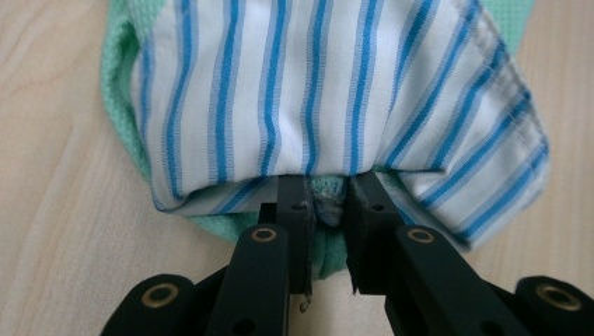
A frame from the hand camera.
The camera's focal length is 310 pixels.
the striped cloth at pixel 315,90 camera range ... 88 millimeters.
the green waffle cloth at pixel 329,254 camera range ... 94 millimeters.
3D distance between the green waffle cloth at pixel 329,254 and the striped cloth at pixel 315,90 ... 50 millimeters.
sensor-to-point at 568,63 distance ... 147 millimeters.
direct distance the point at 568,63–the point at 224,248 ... 179 millimeters.
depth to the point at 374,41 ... 86 millimeters.
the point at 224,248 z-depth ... 94 millimeters.
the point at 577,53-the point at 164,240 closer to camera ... The point at 164,240.
